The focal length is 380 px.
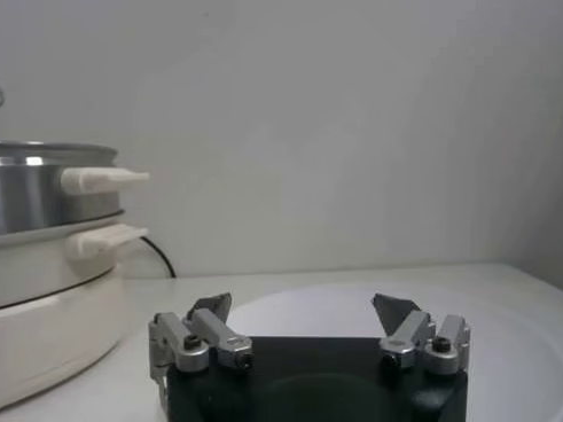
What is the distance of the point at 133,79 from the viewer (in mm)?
678

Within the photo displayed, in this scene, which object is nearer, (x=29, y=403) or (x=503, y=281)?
(x=29, y=403)

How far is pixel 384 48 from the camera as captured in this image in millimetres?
648

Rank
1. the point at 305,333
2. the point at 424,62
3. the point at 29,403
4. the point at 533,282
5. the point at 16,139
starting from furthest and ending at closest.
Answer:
1. the point at 16,139
2. the point at 424,62
3. the point at 533,282
4. the point at 305,333
5. the point at 29,403

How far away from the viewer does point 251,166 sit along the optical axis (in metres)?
0.677

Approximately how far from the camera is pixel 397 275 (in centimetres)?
63.6

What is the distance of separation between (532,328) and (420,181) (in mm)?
356

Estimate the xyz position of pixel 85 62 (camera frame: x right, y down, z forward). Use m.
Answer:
(-0.350, -0.265, 0.682)

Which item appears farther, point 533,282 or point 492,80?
point 492,80

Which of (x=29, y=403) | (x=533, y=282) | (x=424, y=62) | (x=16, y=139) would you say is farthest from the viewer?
(x=16, y=139)

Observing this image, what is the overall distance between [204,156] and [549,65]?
0.617m

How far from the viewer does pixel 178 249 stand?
698 mm

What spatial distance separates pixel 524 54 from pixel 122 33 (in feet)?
2.292

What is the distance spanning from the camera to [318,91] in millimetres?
659

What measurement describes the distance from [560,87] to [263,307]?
0.632 meters

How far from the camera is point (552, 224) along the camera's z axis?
0.672m

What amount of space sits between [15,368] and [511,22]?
82.2cm

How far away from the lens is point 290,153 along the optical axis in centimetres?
67.1

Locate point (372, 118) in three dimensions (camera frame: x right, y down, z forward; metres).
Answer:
(0.158, -0.160, 0.661)

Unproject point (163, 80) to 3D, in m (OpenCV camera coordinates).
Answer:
(-0.208, -0.229, 0.674)

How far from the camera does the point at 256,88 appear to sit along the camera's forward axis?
2.178ft

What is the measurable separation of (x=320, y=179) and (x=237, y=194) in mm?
149

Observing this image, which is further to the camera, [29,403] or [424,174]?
[424,174]
